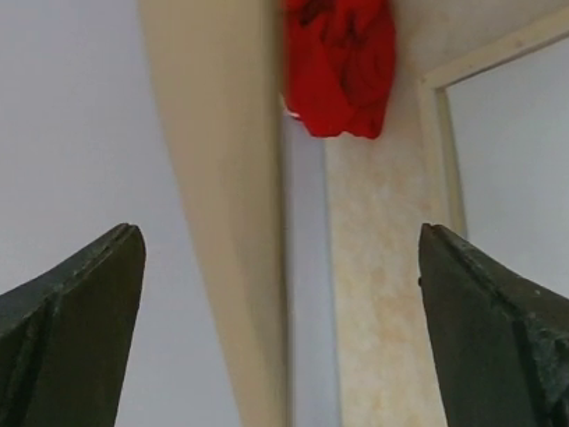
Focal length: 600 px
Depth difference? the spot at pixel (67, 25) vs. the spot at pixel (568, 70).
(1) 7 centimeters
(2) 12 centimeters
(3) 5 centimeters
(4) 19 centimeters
(4)
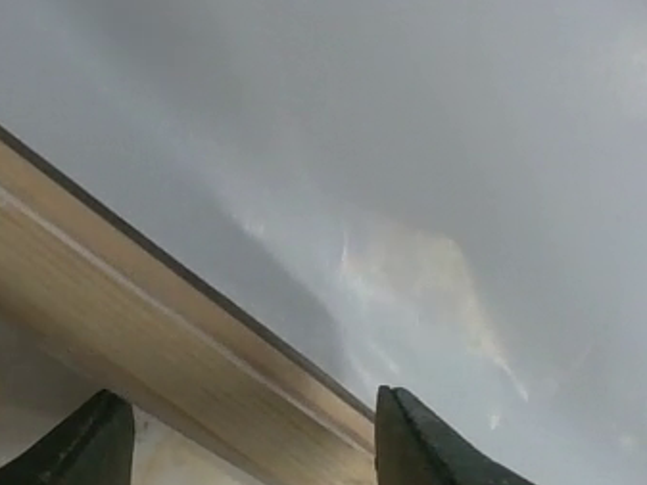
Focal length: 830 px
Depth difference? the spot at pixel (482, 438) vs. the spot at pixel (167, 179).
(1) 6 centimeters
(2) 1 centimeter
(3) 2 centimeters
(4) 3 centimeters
(1)
